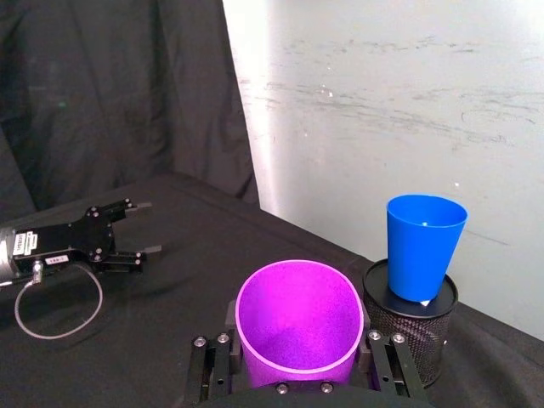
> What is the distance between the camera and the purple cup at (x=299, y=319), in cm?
17.0cm.
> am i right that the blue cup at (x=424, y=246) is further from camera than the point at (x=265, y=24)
No.
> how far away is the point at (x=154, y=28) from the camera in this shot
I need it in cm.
77.0cm.
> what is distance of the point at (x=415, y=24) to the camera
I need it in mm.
597mm.
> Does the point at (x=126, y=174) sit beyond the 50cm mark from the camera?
Yes.
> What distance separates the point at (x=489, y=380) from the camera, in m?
0.324m.
